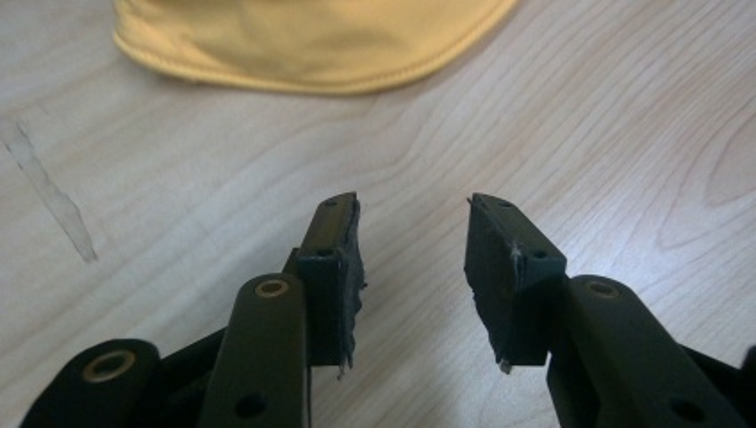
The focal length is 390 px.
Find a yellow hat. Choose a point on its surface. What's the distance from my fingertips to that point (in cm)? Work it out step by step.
Where the fingertips would meet: pixel (411, 240), depth ~ 11.4 cm
Yellow hat: pixel (316, 47), depth ~ 14.7 cm
Forward = object depth - fingertip depth = 14.7 - 11.4 = 3.3 cm
Right of the fingertips ~ -3.3 cm
Down from the fingertips ~ -7.1 cm
Total distance = sqrt(forward**2 + right**2 + down**2) = sqrt(3.3**2 + (-3.3)**2 + (-7.1)**2) = 8.5 cm
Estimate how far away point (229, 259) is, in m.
0.148
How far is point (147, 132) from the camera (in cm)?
16.1
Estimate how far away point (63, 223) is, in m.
0.152
